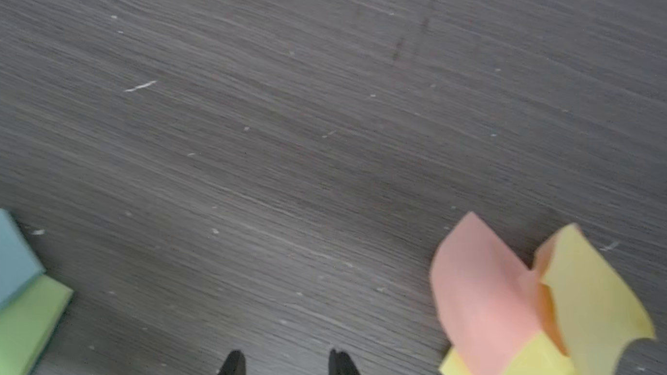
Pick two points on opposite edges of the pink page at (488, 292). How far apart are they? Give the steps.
Real size: about 6.5 cm
Opposite edges: (446, 334), (521, 261)
Size in the image = sqrt((521 - 446)^2 + (334 - 261)^2) = 105 px
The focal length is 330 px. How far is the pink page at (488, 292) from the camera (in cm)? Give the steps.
Depth = focal length * real size / size in the image = 330 * 6.5 / 105 = 20.4 cm
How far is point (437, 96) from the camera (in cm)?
23.6
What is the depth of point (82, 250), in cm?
22.1
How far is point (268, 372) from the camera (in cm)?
20.8
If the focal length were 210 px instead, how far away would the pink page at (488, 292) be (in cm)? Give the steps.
Depth = focal length * real size / size in the image = 210 * 6.5 / 105 = 13.0 cm
